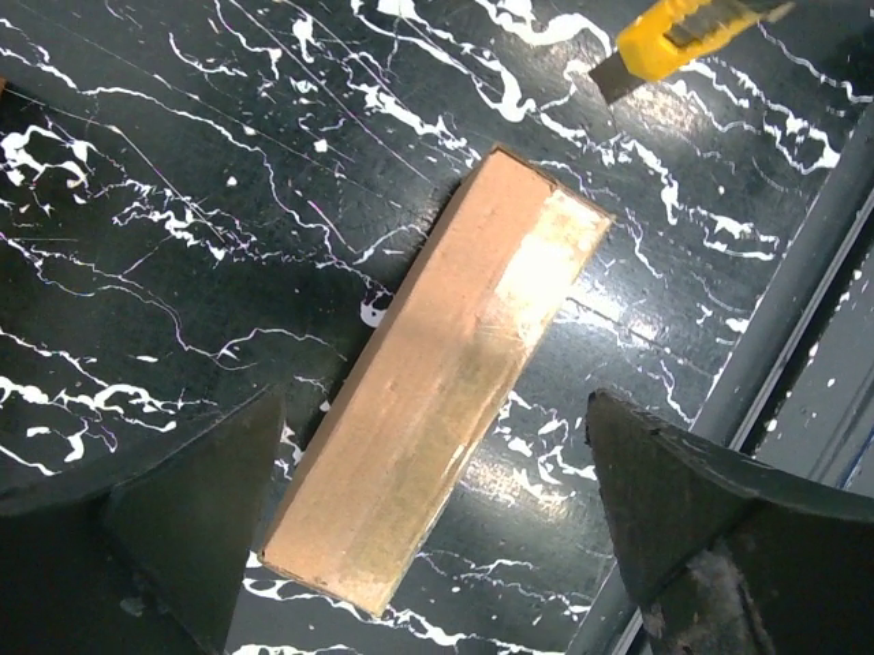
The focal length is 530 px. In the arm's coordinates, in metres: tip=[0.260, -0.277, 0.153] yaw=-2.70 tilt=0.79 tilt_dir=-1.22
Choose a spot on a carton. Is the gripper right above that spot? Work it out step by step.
Carton: at (437, 411)
Where the gripper would land: (421, 374)
Gap right in the image ≈ 0.005 m
Gap up in the image ≈ -0.015 m
Image right, in the arm's axes = (cos(yaw), sin(yaw)) = (cos(-2.70), sin(-2.70)) = (-0.904, -0.427)
Image up, in the arm's axes = (-sin(yaw), cos(yaw)) = (0.427, -0.904)
Move = gap right × image right + gap up × image up = 0.005 × (-0.904, -0.427) + (-0.015) × (0.427, -0.904) = (-0.011, 0.011) m
Goal = tip + move = (0.260, -0.277) + (-0.011, 0.011) = (0.249, -0.266) m
Length of the move = √((-0.011)² + 0.011²) = 0.016 m
Lined up (within 0.02 m)? 0.016 < 0.02, so yes
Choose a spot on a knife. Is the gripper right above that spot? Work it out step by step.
Knife: at (669, 33)
Where the gripper would land: (421, 374)
Gap right in the image ≈ 0.072 m
Gap up in the image ≈ 0.110 m
Image right, in the arm's axes = (cos(yaw), sin(yaw)) = (cos(-2.70), sin(-2.70)) = (-0.904, -0.427)
Image up, in the arm's axes = (-sin(yaw), cos(yaw)) = (0.427, -0.904)
Move = gap right × image right + gap up × image up = 0.072 × (-0.904, -0.427) + 0.110 × (0.427, -0.904) = (-0.018, -0.130) m
Goal = tip + move = (0.260, -0.277) + (-0.018, -0.130) = (0.242, -0.407) m
Length of the move = √((-0.018)² + (-0.130)²) = 0.131 m
Lined up (within 0.02 m)? 0.131 ≥ 0.02, so no
